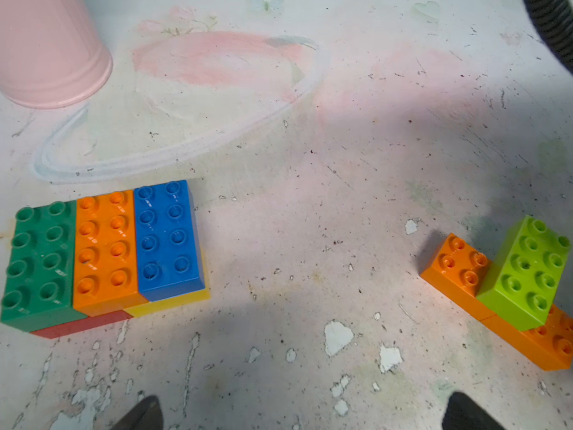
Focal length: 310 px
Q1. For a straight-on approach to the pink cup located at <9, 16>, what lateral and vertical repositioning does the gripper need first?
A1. left: 7.7 in; up: 4.4 in

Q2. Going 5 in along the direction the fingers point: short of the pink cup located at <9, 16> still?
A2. yes

